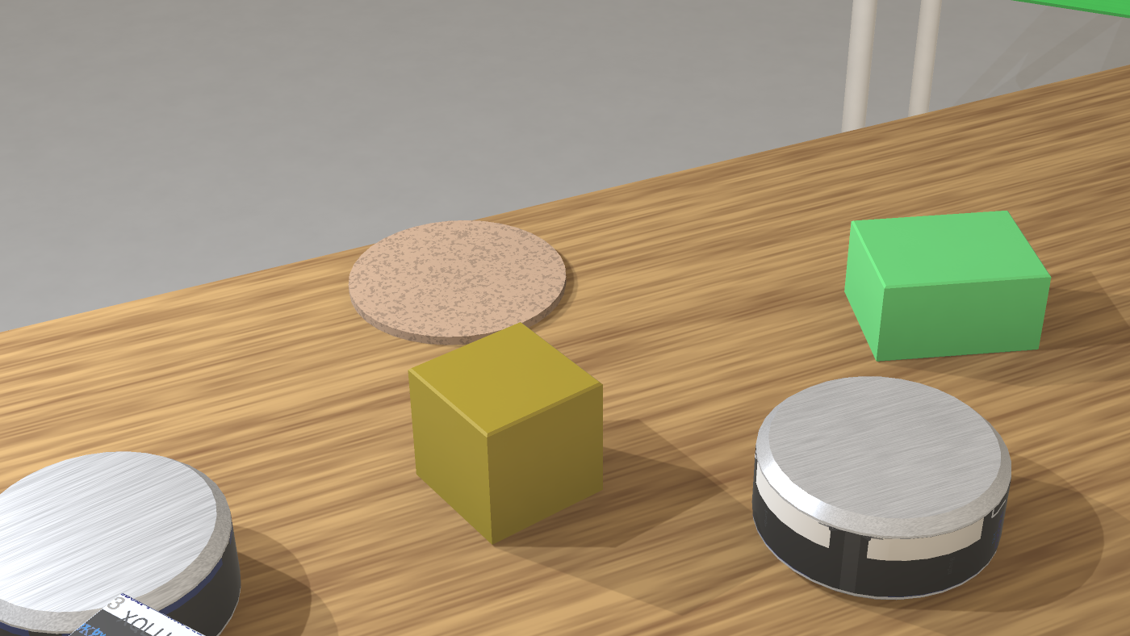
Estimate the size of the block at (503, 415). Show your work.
Actual size ≈ 6.6 cm
Edges: (473, 342), (546, 516)
Size in the image = √((546 − 473)² + (516 − 342)²) = 189 px
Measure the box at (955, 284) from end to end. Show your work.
Actual size ≈ 8.4 cm
Edges: (845, 292), (1050, 278)
Size in the image = √((1050 − 845)² + (292 − 278)²) = 205 px
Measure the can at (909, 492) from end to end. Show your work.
Actual size ≈ 8.2 cm
Edges: (754, 470), (1006, 506)
Size in the image = √((1006 − 754)² + (506 − 470)²) = 255 px
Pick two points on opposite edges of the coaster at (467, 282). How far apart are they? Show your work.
Actual size ≈ 9.2 cm
Edges: (349, 282), (565, 282)
Size in the image = 565 − 349 = 216 px
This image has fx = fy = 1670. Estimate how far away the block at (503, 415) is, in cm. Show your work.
Depth = focal length × actual size / size in the image = 1670 × 6.6 / 189 = 58.3 cm
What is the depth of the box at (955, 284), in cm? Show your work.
Depth = focal length × actual size / size in the image = 1670 × 8.4 / 205 = 68.4 cm
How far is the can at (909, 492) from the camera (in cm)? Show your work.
Depth = focal length × actual size / size in the image = 1670 × 8.2 / 255 = 53.7 cm
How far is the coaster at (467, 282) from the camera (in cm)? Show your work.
Depth = focal length × actual size / size in the image = 1670 × 9.2 / 216 = 71.1 cm
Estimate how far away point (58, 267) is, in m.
2.219
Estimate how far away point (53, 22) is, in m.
2.889
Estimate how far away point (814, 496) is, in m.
0.537
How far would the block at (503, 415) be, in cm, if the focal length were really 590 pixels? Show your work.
Depth = focal length × actual size / size in the image = 590 × 6.6 / 189 = 20.6 cm
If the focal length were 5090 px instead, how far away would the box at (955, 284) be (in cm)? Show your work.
Depth = focal length × actual size / size in the image = 5090 × 8.4 / 205 = 208.6 cm
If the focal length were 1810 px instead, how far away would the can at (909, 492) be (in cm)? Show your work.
Depth = focal length × actual size / size in the image = 1810 × 8.2 / 255 = 58.2 cm
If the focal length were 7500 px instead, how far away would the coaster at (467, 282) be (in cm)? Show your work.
Depth = focal length × actual size / size in the image = 7500 × 9.2 / 216 = 319.4 cm
